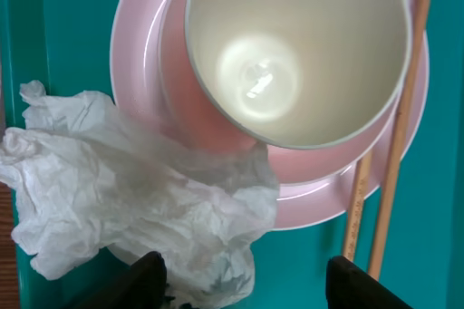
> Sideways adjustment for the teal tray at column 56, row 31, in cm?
left by 10.9
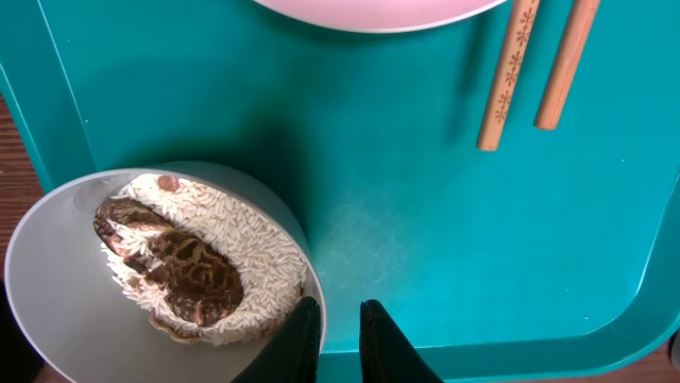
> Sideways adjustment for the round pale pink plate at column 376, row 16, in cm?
right by 1.3
